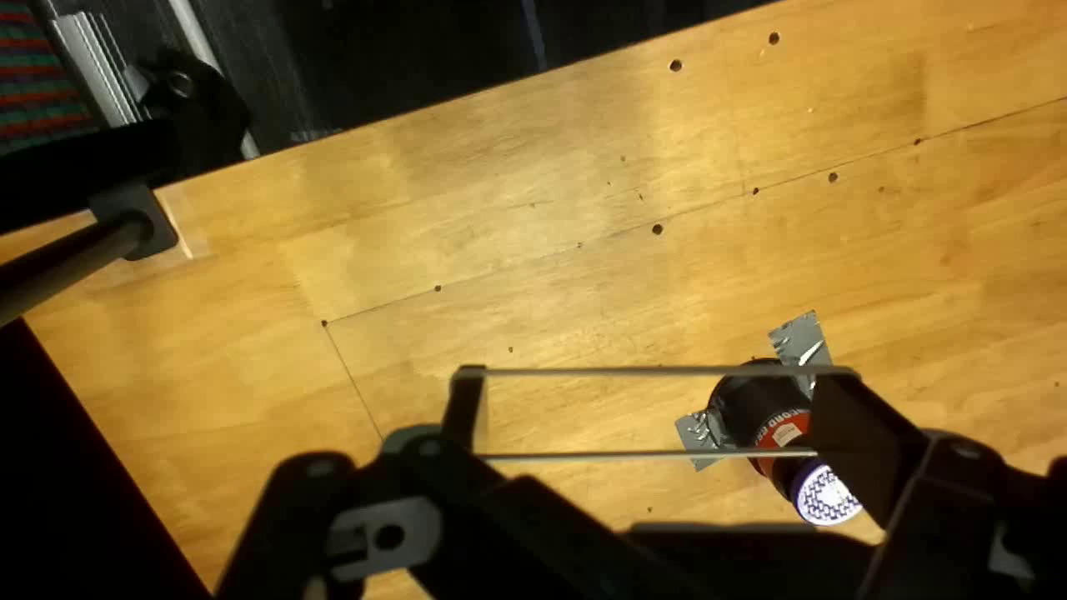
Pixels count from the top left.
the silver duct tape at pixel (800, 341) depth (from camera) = 58.8 cm.
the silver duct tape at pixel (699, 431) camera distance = 61.3 cm.
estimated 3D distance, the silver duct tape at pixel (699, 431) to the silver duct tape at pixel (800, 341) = 13.1 cm.
